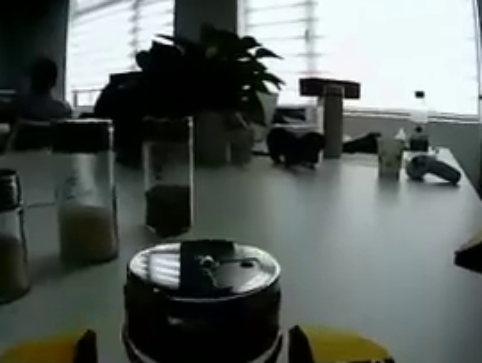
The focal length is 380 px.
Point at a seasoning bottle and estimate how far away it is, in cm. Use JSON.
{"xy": [83, 142], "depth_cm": 28.9}
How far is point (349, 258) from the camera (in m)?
0.324
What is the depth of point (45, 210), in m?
0.475
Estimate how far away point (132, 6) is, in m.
3.374
